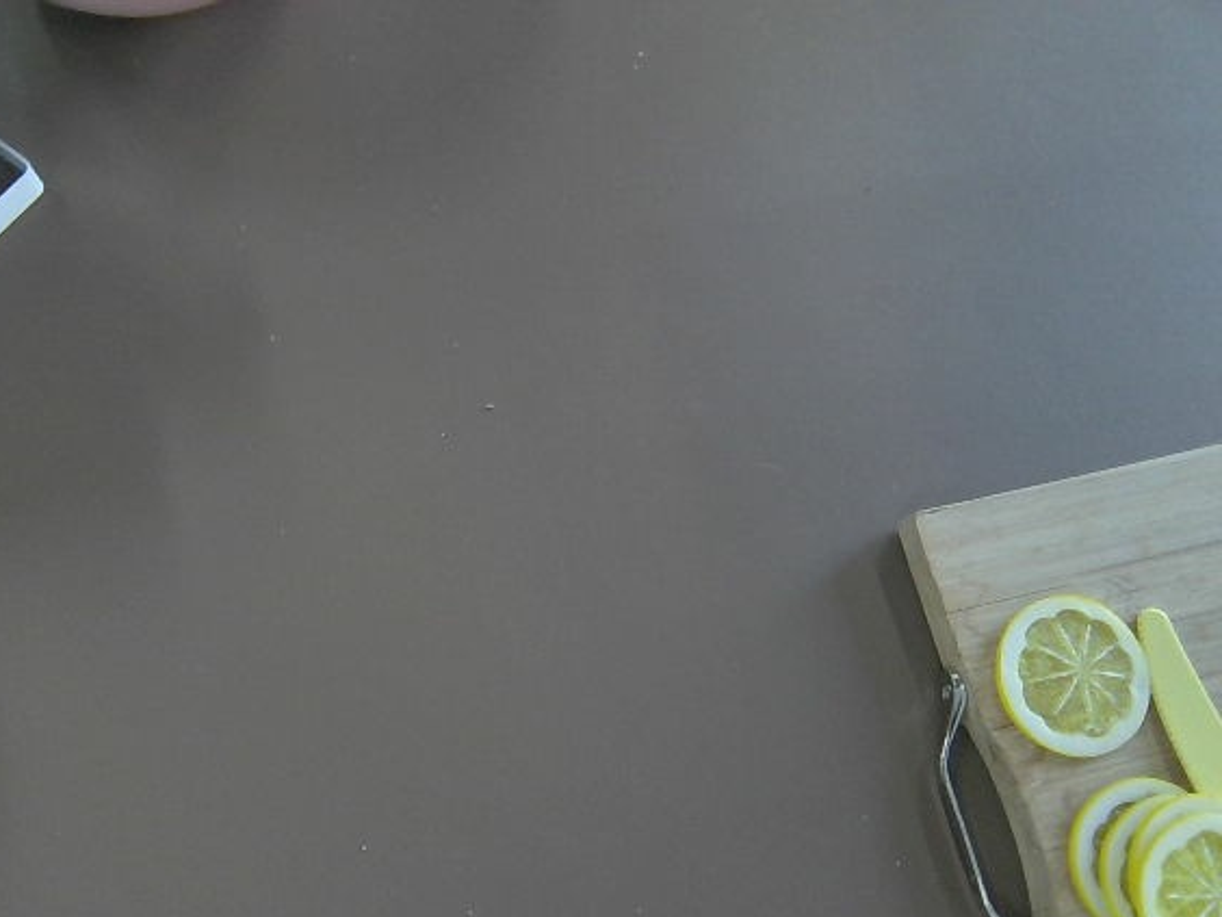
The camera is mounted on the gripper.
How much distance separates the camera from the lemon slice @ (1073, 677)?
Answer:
369 mm
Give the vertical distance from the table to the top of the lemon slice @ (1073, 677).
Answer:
24 mm
